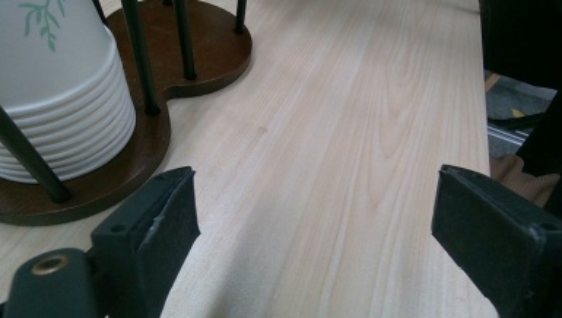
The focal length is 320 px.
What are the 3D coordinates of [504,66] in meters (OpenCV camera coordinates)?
(0.876, -0.364, 1.227)

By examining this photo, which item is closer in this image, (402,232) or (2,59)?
(2,59)

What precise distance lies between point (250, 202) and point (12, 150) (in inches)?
3.96

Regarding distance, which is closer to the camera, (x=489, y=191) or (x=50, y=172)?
(x=489, y=191)

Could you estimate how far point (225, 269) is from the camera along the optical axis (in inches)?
5.78

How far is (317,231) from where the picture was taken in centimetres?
16.6

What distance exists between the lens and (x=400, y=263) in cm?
16.1

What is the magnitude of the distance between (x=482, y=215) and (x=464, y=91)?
0.22m

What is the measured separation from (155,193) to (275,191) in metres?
0.10

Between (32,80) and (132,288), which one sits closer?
(132,288)

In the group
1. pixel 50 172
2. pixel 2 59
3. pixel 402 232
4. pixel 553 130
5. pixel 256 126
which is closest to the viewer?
pixel 2 59

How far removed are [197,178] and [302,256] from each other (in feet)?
0.23

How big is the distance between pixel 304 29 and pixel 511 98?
4.864 ft

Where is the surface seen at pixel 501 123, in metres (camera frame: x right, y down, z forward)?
(0.855, -0.139, 1.212)

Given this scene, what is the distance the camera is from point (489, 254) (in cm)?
7.3

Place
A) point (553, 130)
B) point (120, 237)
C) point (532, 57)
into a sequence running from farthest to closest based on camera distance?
point (532, 57)
point (553, 130)
point (120, 237)

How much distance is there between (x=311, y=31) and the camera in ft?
0.92

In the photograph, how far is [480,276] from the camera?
0.251 feet

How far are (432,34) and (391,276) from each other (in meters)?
0.26

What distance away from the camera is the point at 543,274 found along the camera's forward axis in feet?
0.20

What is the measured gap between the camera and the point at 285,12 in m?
0.29

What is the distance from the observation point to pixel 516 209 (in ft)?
0.23

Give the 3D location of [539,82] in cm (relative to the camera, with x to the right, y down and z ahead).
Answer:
(100.7, -29.9, 121.6)
